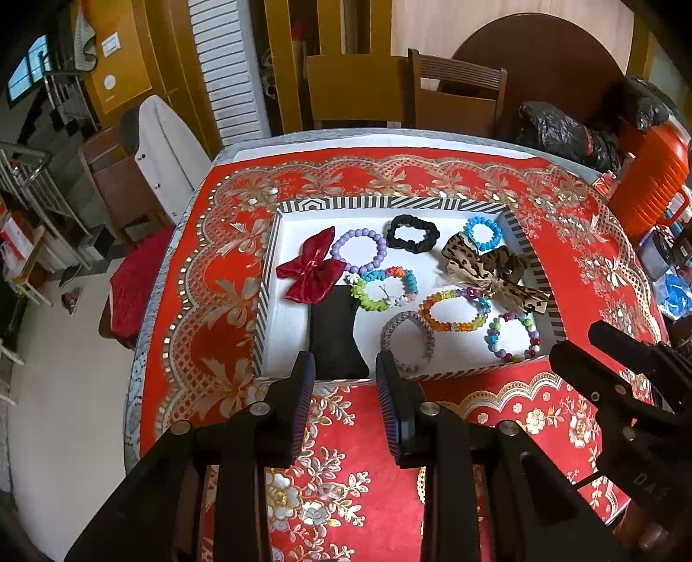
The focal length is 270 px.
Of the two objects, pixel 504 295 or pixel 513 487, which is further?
pixel 504 295

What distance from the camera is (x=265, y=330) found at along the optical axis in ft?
0.83

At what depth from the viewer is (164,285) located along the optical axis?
1.006 ft

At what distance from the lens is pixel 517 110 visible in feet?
1.99

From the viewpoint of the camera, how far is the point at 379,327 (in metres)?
0.27

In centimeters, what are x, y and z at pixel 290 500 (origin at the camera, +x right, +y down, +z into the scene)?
(-5.1, 19.2, 18.2)

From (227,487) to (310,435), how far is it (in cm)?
19.2

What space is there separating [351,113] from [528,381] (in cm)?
97.3

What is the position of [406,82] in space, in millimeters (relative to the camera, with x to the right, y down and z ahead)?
(210, -723, 699)

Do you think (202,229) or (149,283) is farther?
(149,283)

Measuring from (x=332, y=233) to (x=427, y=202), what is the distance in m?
0.14

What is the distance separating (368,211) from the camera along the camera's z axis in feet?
1.13

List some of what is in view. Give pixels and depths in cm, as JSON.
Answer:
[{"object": "red floral cloth", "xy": [346, 432], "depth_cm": 21.8}, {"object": "brown scrunchie", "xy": [506, 262], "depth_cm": 28.3}]

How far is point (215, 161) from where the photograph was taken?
1.561ft

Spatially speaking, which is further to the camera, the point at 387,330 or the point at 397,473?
the point at 387,330

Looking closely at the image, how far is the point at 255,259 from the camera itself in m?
0.33

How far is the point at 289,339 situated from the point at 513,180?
1.655 feet

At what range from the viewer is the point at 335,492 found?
0.615 ft
